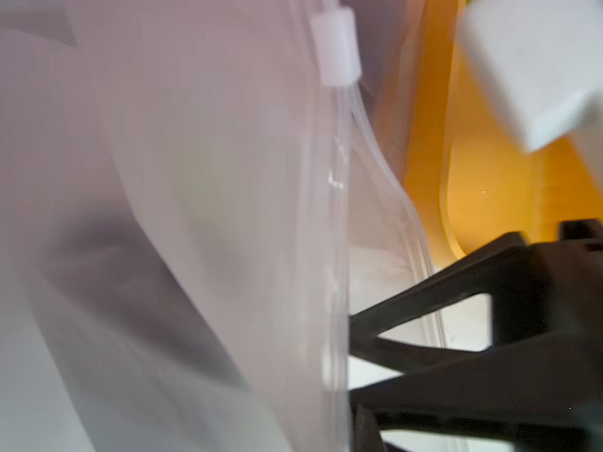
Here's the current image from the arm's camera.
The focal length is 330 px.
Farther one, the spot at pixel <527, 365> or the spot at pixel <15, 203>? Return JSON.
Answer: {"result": "spot at pixel <15, 203>"}
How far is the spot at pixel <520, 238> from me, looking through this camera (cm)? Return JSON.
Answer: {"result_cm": 11.1}
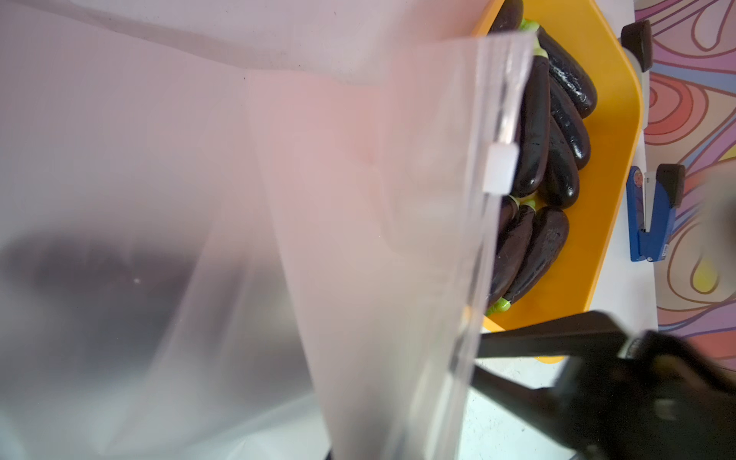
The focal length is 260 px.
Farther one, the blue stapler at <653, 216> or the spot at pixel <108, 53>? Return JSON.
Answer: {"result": "blue stapler at <653, 216>"}
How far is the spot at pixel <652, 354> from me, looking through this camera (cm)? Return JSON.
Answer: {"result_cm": 11.1}
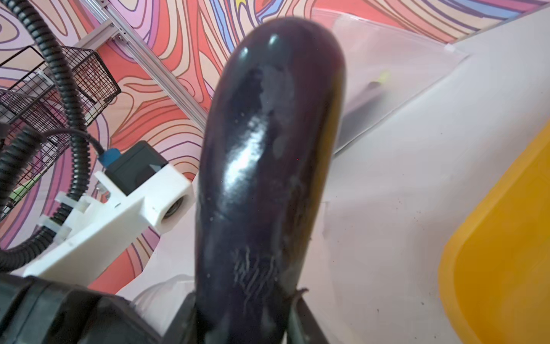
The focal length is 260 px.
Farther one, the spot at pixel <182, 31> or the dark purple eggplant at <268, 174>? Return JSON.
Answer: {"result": "spot at pixel <182, 31>"}
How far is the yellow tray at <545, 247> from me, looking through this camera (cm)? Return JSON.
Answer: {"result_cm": 21.1}
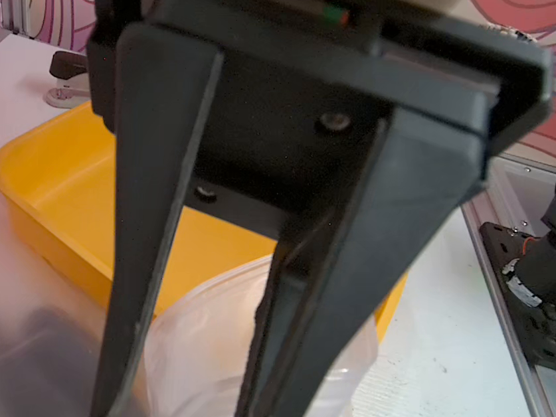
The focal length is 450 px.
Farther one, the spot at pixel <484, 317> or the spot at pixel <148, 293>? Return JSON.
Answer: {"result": "spot at pixel <484, 317>"}
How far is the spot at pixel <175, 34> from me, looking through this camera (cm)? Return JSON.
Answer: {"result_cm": 9.1}
